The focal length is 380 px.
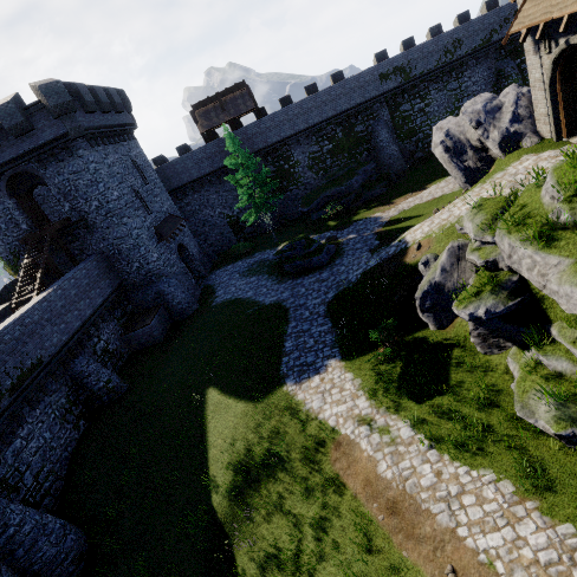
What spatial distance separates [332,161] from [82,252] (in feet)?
81.4

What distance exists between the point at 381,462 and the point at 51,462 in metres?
15.7

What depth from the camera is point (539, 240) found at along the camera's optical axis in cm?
946

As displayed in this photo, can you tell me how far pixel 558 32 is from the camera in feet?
44.3

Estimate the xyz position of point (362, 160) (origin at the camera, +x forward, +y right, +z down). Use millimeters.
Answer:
(38977, 7901, -13606)

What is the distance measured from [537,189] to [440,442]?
823 cm

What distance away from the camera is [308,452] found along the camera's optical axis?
13699mm

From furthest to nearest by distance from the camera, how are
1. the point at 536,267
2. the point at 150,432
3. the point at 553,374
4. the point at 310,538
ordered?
the point at 150,432
the point at 310,538
the point at 553,374
the point at 536,267

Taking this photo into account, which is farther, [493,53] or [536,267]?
[493,53]

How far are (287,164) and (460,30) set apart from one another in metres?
20.4

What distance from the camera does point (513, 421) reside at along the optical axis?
33.5 feet

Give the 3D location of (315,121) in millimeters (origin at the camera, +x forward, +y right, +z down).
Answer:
(36827, 2751, -16693)

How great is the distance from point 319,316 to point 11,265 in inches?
911

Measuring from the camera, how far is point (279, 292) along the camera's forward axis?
2469 centimetres

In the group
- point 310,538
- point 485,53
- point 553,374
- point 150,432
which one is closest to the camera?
point 553,374

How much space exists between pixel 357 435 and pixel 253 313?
1238 centimetres

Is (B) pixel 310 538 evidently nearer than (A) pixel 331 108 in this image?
Yes

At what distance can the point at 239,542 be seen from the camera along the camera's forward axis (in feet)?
43.3

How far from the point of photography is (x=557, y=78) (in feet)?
47.9

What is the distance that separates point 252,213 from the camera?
32.7 m

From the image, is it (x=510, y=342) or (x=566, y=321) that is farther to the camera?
(x=510, y=342)

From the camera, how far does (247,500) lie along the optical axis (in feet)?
45.4

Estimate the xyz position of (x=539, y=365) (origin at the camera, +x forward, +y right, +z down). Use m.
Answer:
(10.65, 7.30, 2.22)
